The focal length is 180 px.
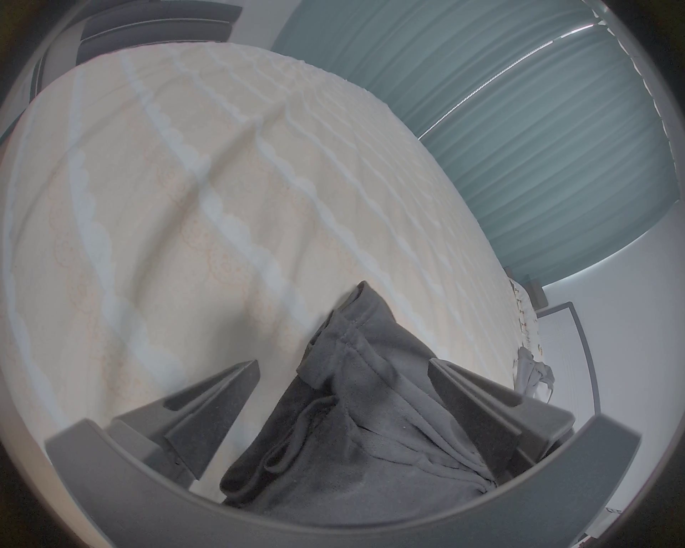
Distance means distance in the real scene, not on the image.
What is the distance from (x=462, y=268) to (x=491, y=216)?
4.294 ft

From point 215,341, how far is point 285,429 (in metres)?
0.057

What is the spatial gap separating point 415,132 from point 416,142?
21.45 inches

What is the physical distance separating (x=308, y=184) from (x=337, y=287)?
0.094 meters

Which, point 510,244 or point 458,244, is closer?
point 458,244

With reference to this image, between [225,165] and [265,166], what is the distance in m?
0.033

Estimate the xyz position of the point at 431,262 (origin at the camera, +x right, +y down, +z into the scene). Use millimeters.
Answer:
(127, -16, 247)

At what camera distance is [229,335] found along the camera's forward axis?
0.081 metres

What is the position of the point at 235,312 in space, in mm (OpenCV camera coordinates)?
(-55, 20, 87)

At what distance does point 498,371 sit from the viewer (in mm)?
308

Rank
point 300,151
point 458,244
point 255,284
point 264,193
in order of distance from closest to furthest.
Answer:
1. point 255,284
2. point 264,193
3. point 300,151
4. point 458,244

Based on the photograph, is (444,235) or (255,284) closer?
(255,284)

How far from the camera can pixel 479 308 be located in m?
0.331

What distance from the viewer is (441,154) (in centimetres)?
110.1

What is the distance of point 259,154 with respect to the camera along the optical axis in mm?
130

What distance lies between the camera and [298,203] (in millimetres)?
138

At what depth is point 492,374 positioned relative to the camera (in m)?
0.278

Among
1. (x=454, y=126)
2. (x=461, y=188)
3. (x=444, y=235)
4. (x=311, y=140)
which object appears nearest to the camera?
(x=311, y=140)

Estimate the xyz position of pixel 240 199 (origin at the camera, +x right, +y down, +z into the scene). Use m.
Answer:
(-0.067, -0.049, 0.108)

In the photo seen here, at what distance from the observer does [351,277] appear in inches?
5.72

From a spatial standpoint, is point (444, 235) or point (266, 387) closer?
point (266, 387)

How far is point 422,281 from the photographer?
211 millimetres

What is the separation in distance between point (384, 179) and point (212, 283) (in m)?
0.265
